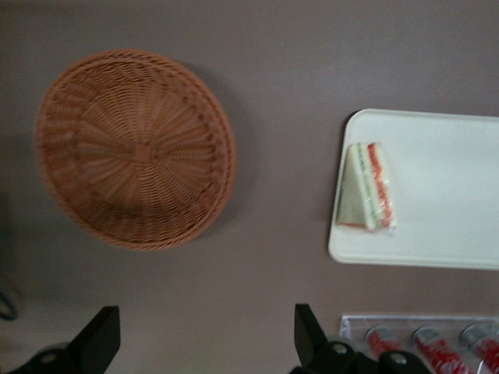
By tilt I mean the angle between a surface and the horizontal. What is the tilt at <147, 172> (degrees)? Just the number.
2
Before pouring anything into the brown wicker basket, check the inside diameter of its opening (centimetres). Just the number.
27.5
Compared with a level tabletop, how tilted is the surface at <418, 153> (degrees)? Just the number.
0
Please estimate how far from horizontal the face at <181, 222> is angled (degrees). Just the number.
53
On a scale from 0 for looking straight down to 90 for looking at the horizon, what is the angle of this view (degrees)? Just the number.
14
